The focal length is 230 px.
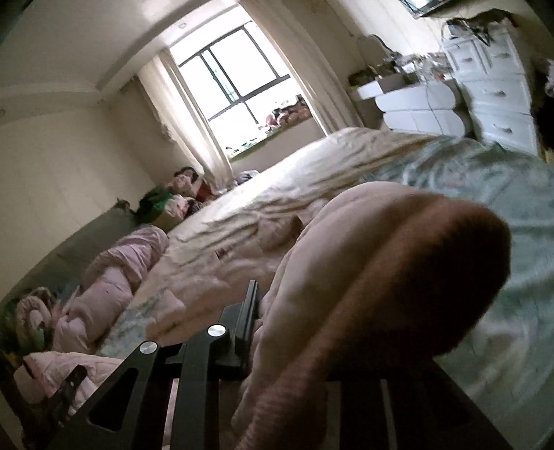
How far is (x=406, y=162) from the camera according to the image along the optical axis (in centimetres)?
54.2

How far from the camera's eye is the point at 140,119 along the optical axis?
2.523 m

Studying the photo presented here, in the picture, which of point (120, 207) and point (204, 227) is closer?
point (204, 227)

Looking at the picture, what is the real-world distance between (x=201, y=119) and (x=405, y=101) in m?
2.219

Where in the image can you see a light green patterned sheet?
(502,182)

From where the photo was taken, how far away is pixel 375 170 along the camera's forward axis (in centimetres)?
62.8

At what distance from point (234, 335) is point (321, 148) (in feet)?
4.520

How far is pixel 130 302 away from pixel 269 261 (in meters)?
0.939

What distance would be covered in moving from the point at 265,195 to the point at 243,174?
1.656m

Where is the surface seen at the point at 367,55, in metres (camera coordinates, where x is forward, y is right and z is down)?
(1.924, 1.049, -2.007)

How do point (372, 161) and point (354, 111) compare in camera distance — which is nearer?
point (372, 161)

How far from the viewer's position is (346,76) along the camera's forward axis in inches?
89.40

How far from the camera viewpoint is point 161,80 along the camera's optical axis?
7.147 feet

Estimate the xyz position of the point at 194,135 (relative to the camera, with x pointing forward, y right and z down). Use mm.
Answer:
(2469, -1015, -1099)

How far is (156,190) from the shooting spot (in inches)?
81.58

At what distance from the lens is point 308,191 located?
2.611 ft

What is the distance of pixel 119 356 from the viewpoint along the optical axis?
1.718ft

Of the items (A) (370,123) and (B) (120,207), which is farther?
(A) (370,123)
